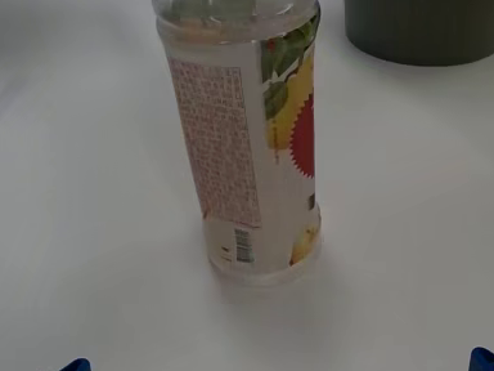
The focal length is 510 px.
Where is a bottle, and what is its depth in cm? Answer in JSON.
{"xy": [237, 10], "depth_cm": 17.9}
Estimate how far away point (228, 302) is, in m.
0.270
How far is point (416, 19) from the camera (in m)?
0.421
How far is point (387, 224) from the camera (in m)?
0.310
